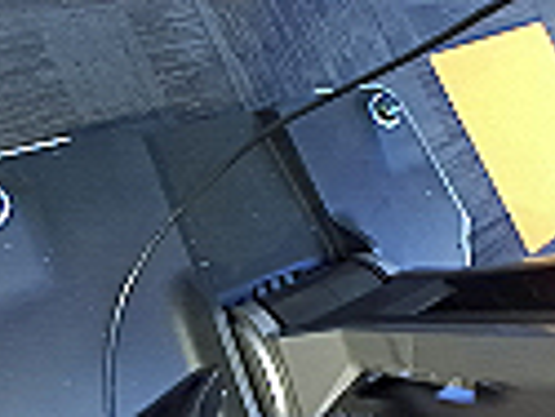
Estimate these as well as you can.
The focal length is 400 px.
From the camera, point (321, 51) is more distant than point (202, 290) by 54cm.
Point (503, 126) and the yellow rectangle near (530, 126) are 15cm apart.
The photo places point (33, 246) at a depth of 38cm.
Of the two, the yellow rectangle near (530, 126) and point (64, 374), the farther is the yellow rectangle near (530, 126).
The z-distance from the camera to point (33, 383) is 35cm.
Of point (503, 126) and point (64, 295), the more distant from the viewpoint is point (503, 126).
